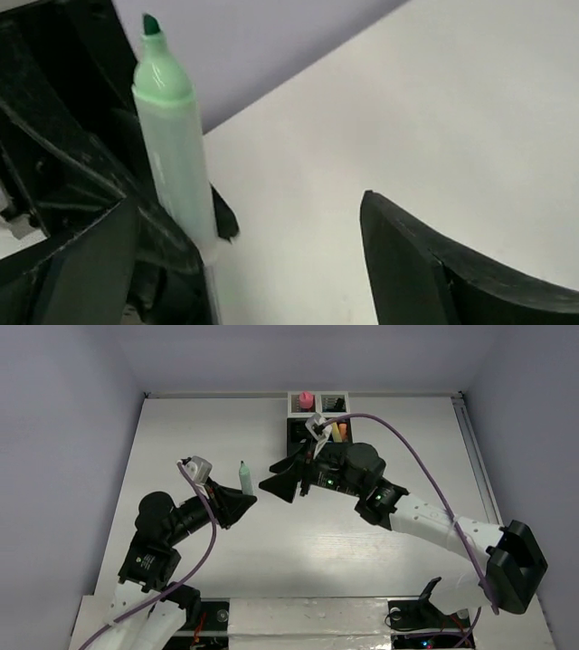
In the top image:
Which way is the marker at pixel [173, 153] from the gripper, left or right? left
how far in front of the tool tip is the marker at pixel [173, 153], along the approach 23 mm
